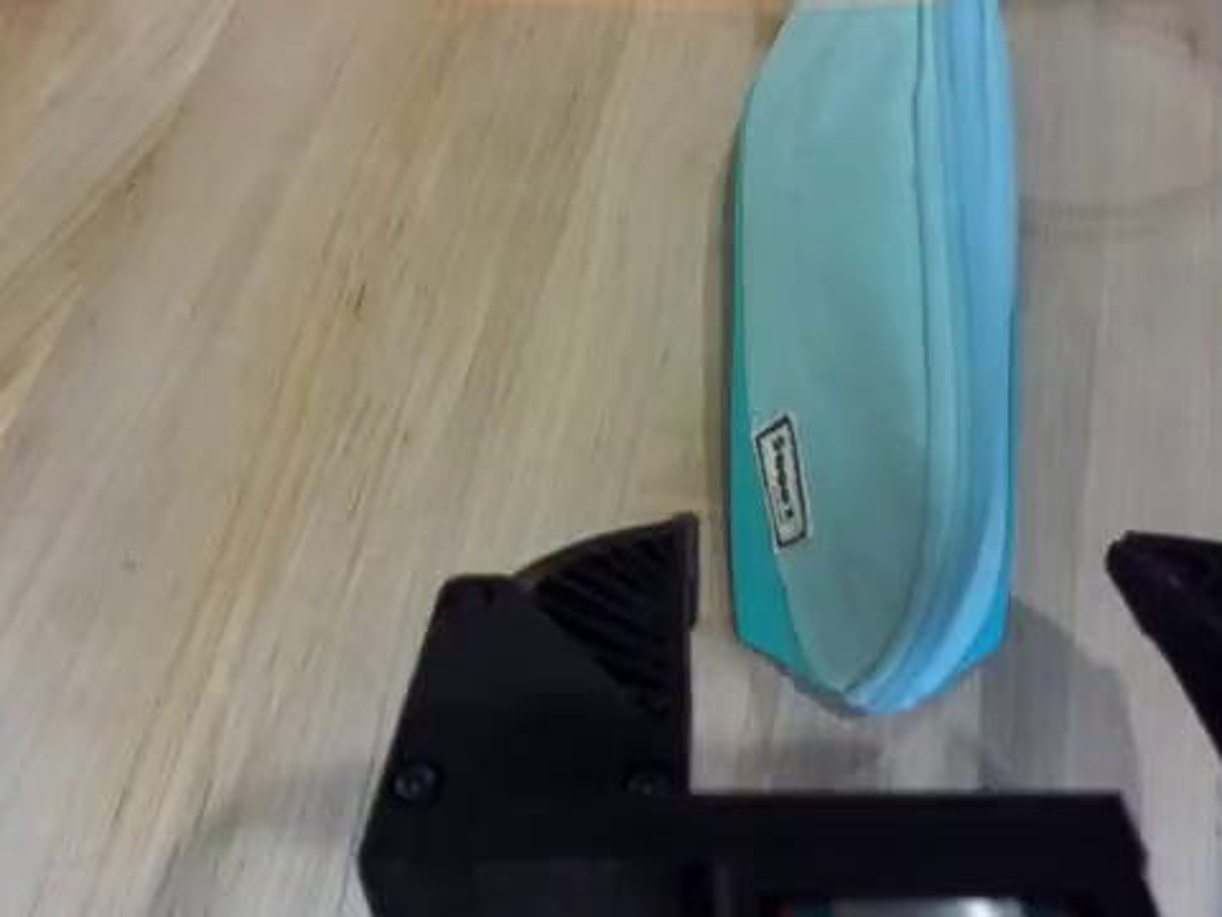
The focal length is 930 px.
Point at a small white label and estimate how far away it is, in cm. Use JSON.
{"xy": [777, 436], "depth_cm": 24.4}
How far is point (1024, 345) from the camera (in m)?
0.309
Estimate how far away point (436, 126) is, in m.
0.321
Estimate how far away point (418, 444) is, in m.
0.282
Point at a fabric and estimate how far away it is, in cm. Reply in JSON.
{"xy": [874, 161], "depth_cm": 22.1}
